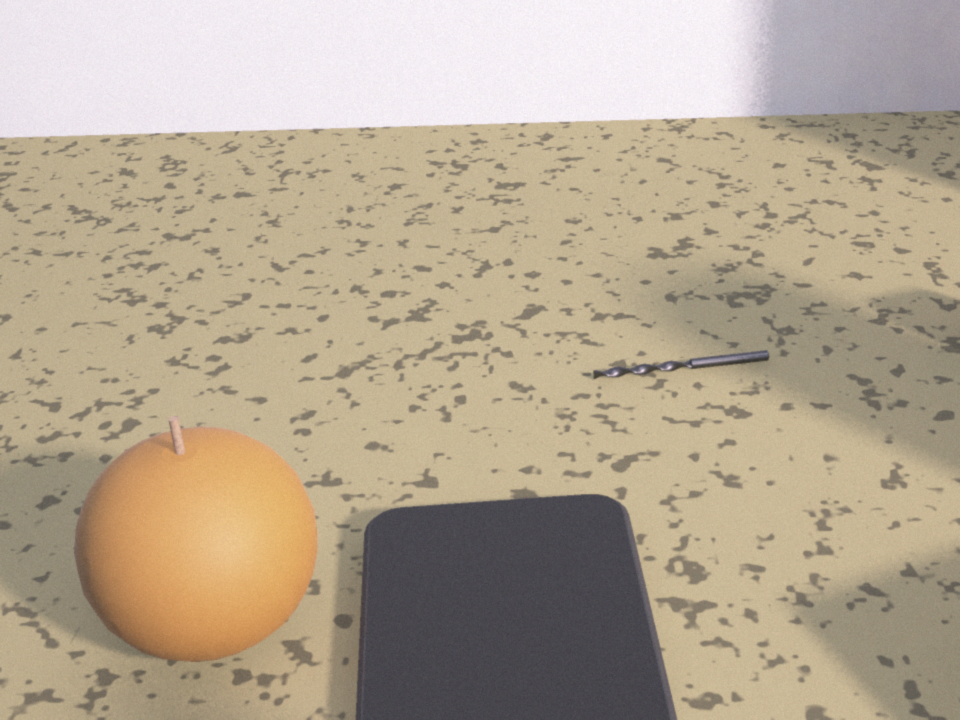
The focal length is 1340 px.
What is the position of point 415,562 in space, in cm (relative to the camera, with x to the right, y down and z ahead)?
(-1.8, 5.7, 37.6)

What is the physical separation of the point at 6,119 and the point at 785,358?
447 millimetres

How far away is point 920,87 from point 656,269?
8.69 inches

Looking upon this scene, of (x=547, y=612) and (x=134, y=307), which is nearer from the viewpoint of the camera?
(x=547, y=612)

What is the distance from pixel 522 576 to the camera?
0.368 meters

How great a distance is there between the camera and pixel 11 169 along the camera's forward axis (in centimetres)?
67.6

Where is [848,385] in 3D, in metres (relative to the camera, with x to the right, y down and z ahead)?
(0.126, 0.009, 0.458)

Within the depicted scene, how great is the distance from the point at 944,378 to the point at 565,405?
13.0cm

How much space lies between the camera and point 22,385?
0.489m

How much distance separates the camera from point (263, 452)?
0.349 metres

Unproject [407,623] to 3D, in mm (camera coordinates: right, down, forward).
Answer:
(-19, 69, 354)

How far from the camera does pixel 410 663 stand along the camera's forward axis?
34.1 centimetres

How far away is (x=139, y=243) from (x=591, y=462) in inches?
10.25

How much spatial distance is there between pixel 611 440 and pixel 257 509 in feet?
0.470

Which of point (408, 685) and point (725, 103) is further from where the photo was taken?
point (725, 103)

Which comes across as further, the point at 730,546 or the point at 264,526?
the point at 730,546

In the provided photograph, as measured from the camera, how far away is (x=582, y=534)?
0.382 metres

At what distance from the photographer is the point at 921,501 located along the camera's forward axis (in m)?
0.401

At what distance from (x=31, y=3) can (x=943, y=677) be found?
548 mm

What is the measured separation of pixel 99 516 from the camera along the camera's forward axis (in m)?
0.334

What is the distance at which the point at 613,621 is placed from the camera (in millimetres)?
350

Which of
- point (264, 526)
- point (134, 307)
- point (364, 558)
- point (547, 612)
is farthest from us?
point (134, 307)

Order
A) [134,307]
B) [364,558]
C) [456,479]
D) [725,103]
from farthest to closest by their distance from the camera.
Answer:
[725,103] > [134,307] > [456,479] > [364,558]
